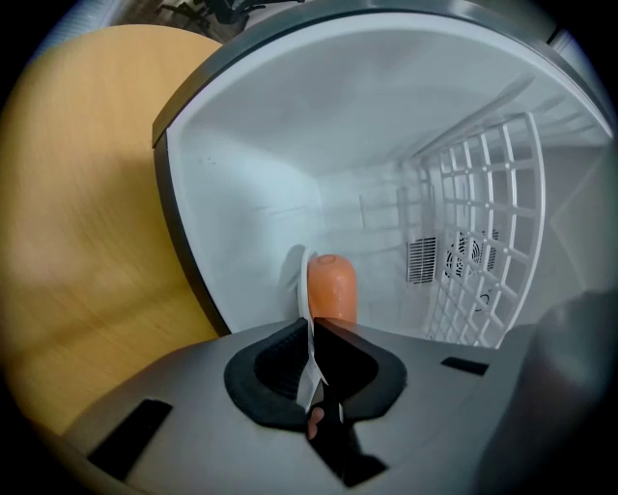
which nearer pixel <317, 294> or pixel <354, 169>: pixel <317, 294>
pixel <207, 329> depth from viewpoint (millimeters): 96
measured distance pixel <207, 329> to pixel <317, 294> (millimeters): 97
depth reading for pixel <381, 225> (millimeters): 228
